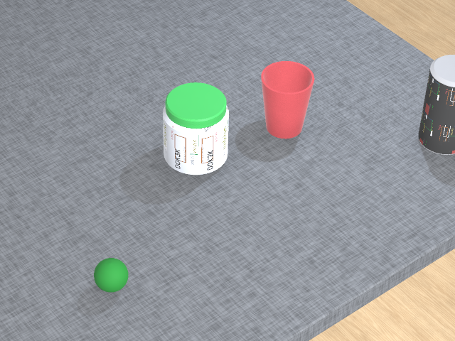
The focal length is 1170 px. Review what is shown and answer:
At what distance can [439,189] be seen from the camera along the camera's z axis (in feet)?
4.89

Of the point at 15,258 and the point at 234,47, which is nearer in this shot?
the point at 15,258

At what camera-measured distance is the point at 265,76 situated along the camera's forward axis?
1.53 meters

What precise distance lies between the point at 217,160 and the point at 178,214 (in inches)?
3.63

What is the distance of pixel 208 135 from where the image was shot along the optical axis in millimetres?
1451

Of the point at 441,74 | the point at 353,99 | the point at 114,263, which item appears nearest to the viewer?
the point at 114,263

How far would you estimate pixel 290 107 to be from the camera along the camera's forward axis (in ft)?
4.95

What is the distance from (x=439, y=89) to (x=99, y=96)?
0.47 metres

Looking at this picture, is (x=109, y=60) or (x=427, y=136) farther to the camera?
(x=109, y=60)

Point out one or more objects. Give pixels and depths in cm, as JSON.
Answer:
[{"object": "jar", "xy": [195, 128], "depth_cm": 144.5}]

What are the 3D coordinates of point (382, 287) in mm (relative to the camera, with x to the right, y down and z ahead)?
(185, 139, 1386)

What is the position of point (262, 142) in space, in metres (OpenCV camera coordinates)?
(0.047, -0.037, 1.550)

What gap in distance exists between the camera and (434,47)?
2.99 metres

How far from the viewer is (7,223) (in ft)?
4.69

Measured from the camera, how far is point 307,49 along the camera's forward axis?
1.70 meters

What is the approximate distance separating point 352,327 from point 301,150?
85.5 cm

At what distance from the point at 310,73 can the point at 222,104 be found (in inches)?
5.46

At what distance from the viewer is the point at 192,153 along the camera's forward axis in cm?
146.7
